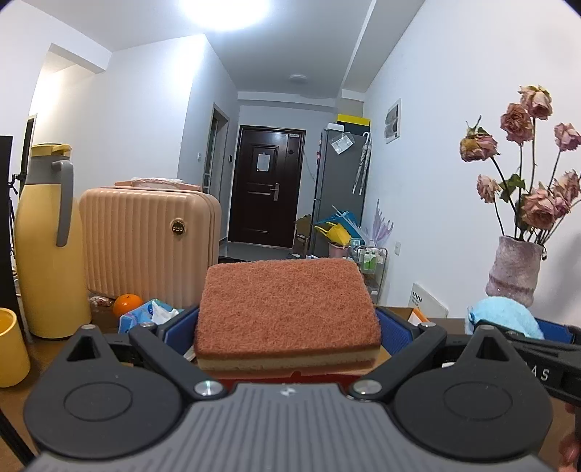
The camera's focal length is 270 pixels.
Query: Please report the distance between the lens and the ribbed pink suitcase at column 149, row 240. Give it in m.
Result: 0.45
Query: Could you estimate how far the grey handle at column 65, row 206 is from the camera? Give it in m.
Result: 0.28
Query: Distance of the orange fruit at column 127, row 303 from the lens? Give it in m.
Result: 0.40
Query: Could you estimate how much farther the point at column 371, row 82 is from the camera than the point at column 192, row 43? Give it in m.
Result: 0.62
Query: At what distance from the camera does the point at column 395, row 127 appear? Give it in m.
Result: 1.97
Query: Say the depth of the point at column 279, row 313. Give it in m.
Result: 0.13
